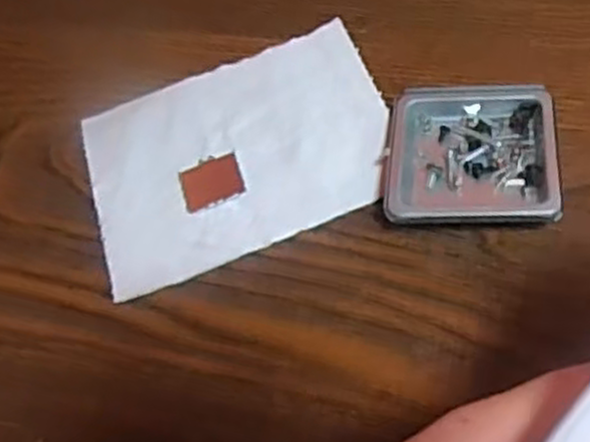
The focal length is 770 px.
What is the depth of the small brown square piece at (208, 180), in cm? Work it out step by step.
Opposite edges: (181, 194), (242, 172)
True span ≈ 2.8 cm
Apparent span = sqrt((242 - 181)^2 + (194 - 172)^2) = 65 px
Depth = focal length * true span / apparent span = 770 * 2.8 / 65 = 33.2 cm
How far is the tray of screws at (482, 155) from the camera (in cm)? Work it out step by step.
Opposite edges: (385, 157), (558, 157)
True span ≈ 7.3 cm
Apparent span = 558 - 385 = 173 px
Depth = focal length * true span / apparent span = 770 * 7.3 / 173 = 32.5 cm
